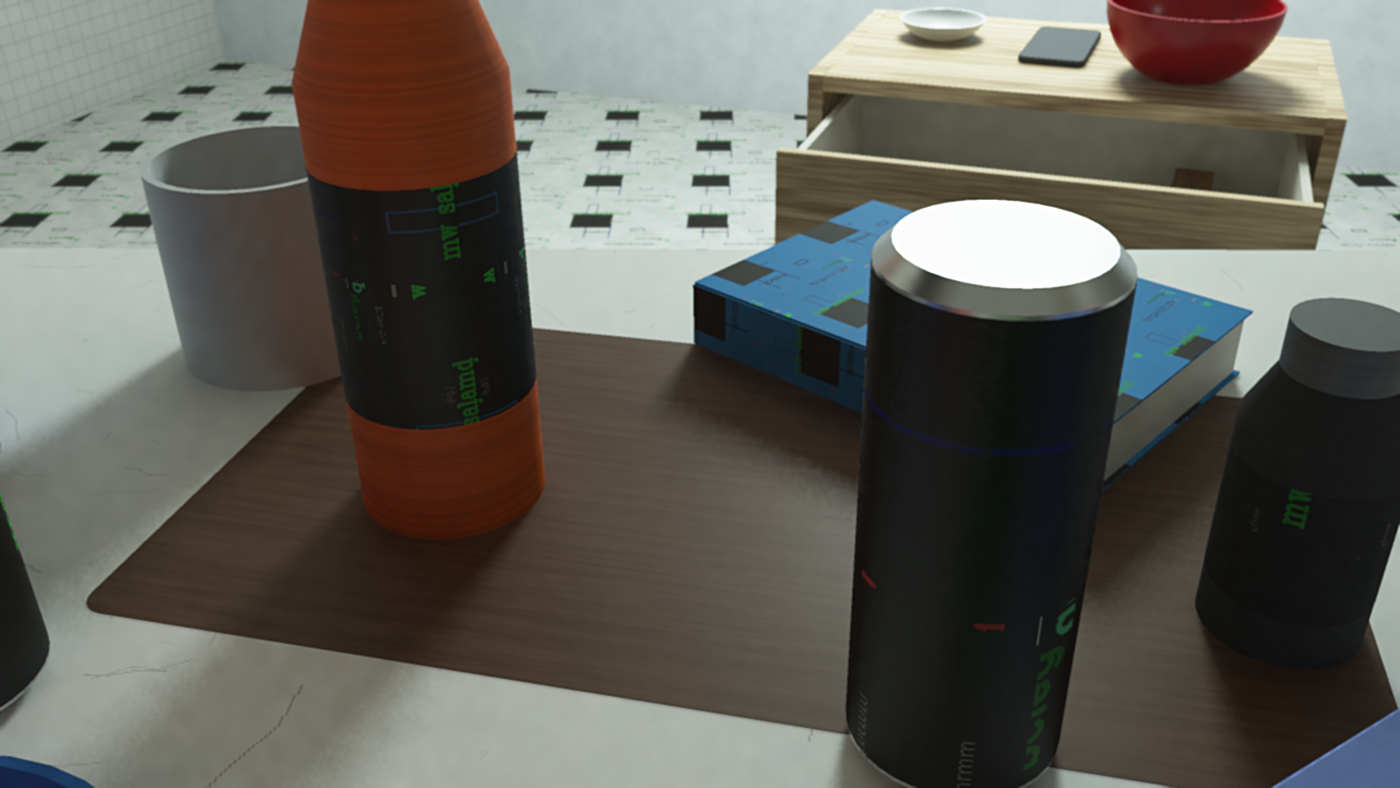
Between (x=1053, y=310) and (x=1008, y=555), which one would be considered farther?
(x=1008, y=555)

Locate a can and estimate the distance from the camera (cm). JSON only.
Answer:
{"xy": [980, 485], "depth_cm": 25.7}

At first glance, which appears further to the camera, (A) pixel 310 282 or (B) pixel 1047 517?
(A) pixel 310 282

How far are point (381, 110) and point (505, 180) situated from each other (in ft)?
0.140

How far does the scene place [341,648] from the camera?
1.167ft

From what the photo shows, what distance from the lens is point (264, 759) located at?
12.59 inches

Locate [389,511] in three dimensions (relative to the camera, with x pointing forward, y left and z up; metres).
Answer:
(0.400, 0.097, -0.037)

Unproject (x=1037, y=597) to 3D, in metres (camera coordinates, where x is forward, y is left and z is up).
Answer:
(0.272, -0.072, -0.043)

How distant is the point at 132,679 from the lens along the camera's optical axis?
346 mm

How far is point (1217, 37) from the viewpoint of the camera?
1.255m

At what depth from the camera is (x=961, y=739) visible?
291 mm

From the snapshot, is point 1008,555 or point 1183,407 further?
point 1183,407

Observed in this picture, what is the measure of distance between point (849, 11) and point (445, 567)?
3078 mm

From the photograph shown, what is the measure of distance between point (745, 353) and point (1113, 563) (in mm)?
168

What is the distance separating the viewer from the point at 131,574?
38.6 cm

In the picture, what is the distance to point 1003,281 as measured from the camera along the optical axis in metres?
0.242

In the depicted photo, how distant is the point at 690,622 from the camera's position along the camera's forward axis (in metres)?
0.363

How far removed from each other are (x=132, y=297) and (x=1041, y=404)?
44.7 centimetres
